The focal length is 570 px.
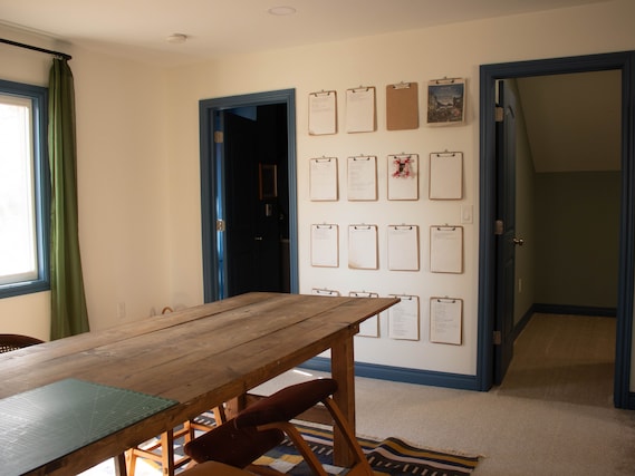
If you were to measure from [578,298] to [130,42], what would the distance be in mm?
4865

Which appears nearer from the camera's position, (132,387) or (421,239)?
(132,387)

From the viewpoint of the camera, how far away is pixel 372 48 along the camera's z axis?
3917 millimetres

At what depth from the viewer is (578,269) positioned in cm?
583

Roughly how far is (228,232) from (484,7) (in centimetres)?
264

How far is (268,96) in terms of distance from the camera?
4.30m

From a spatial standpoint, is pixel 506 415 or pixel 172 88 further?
pixel 172 88

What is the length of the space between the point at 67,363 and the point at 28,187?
2497 millimetres

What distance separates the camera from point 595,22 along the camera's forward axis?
3.31 m

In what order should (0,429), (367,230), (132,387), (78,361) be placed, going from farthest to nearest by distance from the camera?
(367,230) → (78,361) → (132,387) → (0,429)

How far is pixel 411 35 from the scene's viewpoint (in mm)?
3796

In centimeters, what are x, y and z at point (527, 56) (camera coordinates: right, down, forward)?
(129, -112, 349)

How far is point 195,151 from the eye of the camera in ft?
15.5

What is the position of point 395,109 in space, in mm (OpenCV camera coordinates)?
(530, -871, 3854)

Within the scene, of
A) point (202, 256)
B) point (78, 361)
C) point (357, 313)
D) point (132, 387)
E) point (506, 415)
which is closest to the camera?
point (132, 387)

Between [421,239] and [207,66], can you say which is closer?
[421,239]

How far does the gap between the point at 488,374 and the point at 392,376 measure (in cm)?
65

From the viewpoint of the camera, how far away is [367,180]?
3974 mm

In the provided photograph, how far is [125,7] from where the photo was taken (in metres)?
3.28

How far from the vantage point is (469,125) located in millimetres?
3679

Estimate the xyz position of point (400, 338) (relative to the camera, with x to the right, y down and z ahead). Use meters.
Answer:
(0.57, 0.70, 3.94)

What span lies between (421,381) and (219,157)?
7.91 ft

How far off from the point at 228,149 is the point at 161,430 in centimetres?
369
